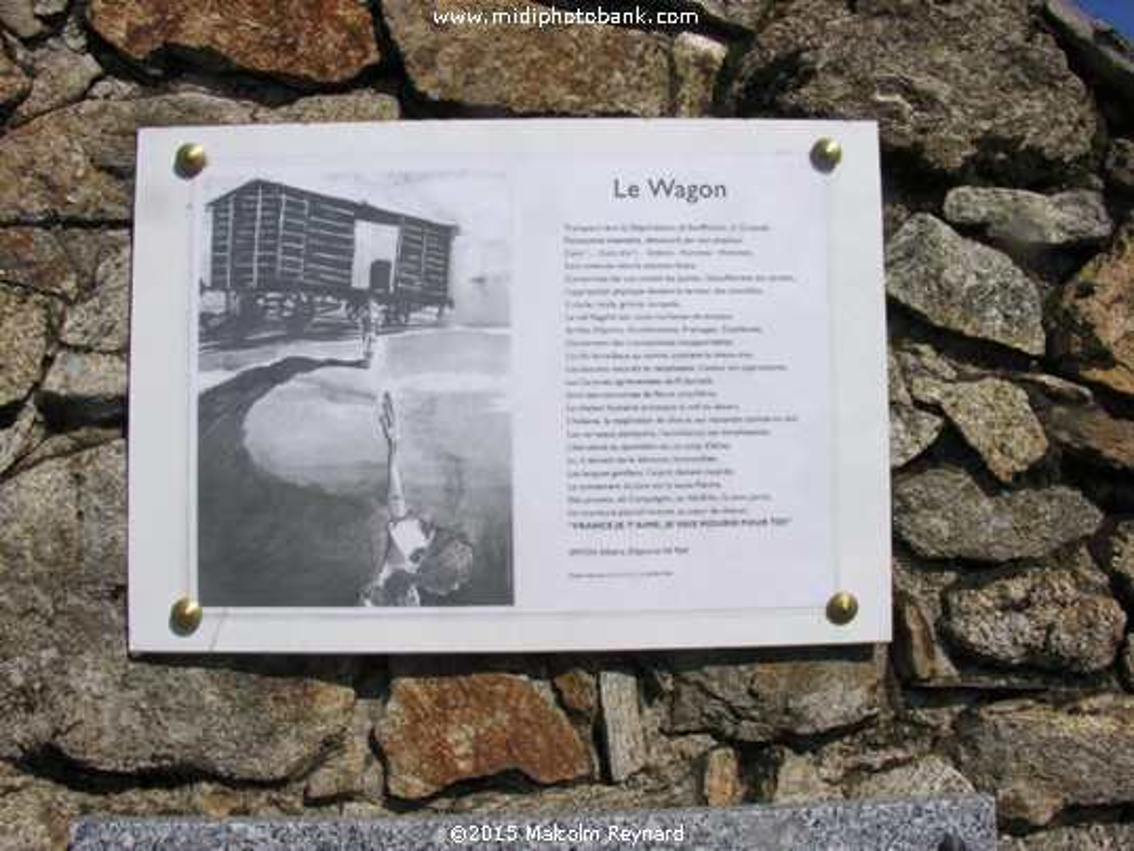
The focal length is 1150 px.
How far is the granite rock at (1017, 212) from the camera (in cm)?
66.8
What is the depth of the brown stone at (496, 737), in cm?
63.0
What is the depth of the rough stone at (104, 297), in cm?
64.0
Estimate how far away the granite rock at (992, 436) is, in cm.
65.2
